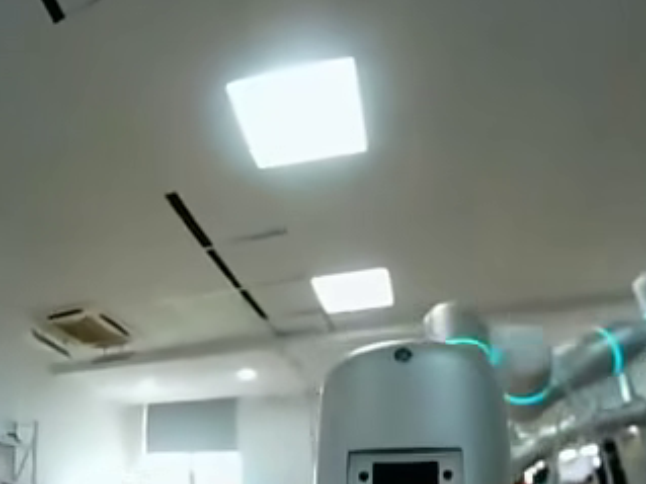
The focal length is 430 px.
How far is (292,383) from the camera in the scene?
4.883 m

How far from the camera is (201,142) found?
216.7 centimetres

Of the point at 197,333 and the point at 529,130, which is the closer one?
the point at 529,130

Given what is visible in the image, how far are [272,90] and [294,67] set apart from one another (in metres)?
0.149

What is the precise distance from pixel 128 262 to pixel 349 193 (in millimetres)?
1686

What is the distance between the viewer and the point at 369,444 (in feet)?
0.268

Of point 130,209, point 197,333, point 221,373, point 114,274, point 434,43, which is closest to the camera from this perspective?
point 434,43

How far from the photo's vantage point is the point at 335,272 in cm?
327.0

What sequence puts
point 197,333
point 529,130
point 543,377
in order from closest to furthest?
point 543,377 → point 529,130 → point 197,333

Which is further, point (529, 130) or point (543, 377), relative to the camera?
point (529, 130)

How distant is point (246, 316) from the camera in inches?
149.51

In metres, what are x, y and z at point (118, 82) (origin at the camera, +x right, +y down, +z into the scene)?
(-0.999, -0.788, 1.787)

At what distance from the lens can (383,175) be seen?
2.433m

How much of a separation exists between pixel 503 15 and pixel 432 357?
194.1cm

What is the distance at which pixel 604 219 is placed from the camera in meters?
2.673

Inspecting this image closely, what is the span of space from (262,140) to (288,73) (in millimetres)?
408

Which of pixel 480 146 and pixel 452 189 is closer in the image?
pixel 480 146

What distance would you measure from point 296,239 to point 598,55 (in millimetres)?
2133

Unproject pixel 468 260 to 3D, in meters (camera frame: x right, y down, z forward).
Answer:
(1.108, 0.125, 3.151)

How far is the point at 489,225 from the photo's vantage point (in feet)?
9.197

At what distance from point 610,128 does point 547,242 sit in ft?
3.853

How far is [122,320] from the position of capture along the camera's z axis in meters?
3.679

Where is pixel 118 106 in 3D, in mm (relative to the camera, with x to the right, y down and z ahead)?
(-1035, -702, 1894)
